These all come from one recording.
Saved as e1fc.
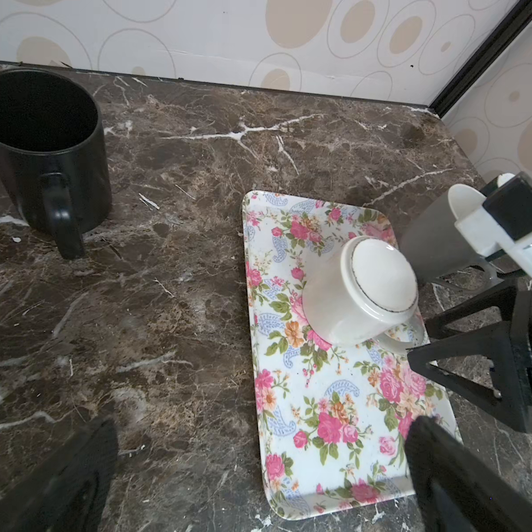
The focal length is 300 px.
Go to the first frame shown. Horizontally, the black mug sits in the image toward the left.
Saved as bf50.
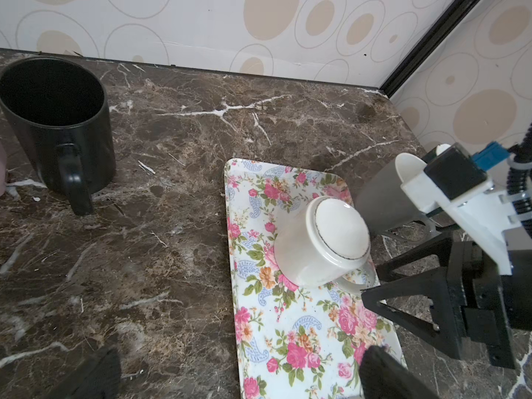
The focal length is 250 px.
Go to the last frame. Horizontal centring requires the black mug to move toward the right.
